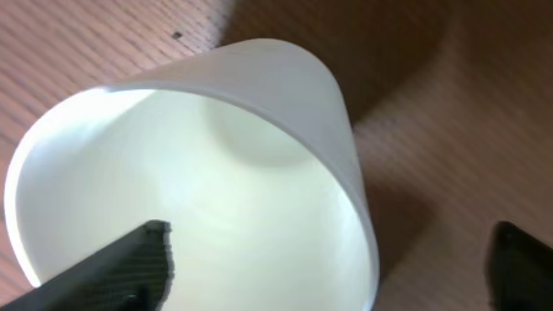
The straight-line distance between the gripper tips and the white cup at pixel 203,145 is 7.0 centimetres.
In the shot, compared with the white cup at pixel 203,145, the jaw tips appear lower.
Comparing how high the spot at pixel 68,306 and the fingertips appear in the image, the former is lower.
